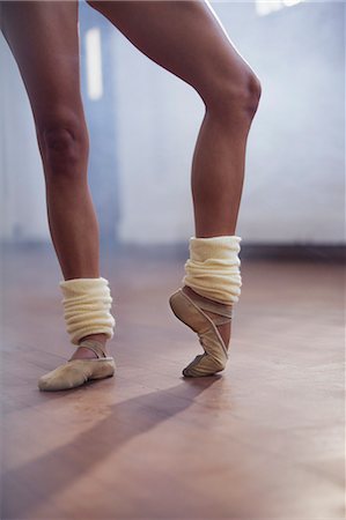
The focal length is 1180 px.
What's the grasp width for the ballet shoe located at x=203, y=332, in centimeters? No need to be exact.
9 cm
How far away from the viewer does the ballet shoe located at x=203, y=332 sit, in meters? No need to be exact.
2.91 m
